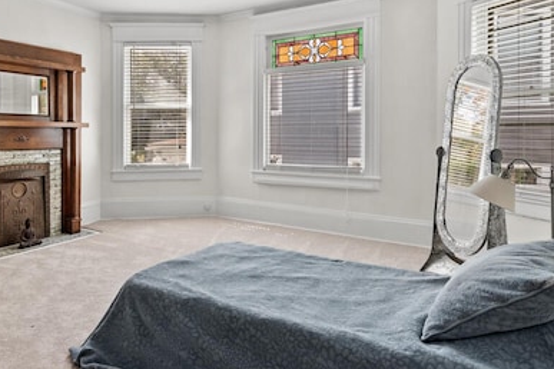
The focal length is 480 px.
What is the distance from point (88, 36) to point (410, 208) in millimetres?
3902

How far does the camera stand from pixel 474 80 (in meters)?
3.74

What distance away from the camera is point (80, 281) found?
11.3 feet

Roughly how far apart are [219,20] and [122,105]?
156cm

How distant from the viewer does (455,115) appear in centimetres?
388

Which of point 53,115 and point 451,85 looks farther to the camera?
point 53,115

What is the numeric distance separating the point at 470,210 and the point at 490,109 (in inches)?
29.4

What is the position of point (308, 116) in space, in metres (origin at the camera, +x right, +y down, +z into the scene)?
(0.33, -0.75, 5.27)

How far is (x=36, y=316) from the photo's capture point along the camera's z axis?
9.13 ft

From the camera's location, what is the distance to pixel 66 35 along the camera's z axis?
4.85m

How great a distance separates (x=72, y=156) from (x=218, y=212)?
1900mm

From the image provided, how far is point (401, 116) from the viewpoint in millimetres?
4741

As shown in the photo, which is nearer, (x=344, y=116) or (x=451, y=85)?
(x=451, y=85)

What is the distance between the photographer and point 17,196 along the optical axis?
4406 mm

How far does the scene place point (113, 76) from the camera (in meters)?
5.38

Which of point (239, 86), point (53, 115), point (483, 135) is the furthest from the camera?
point (239, 86)

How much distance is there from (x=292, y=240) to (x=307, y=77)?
177 cm

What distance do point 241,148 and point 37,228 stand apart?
7.89 feet

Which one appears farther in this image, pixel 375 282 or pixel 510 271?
pixel 375 282

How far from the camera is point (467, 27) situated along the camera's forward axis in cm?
415

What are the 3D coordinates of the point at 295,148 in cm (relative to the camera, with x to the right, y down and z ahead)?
(19, -42, 538)

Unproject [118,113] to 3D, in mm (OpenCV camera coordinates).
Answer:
(-1889, -839, 5452)

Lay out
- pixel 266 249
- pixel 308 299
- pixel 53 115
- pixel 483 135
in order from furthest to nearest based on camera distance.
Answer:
pixel 53 115 → pixel 483 135 → pixel 266 249 → pixel 308 299
